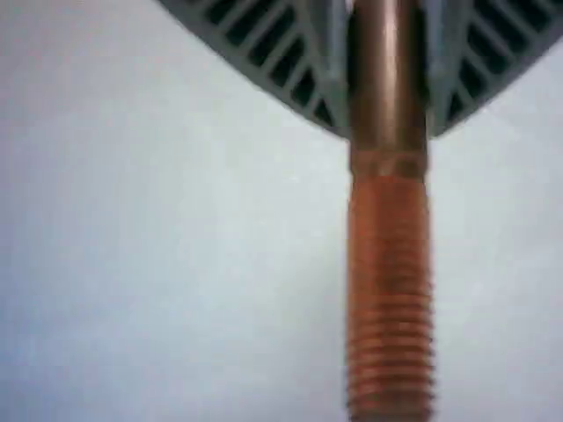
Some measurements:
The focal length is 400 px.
pixel (168,228) range from camera ... 17.2 centimeters
lens-to-pixel (332,157) distance ... 15.2 centimeters
pixel (206,203) vs pixel (208,57) depth delta ... 2.9 centimeters
pixel (78,51) camera distance ... 13.9 centimeters
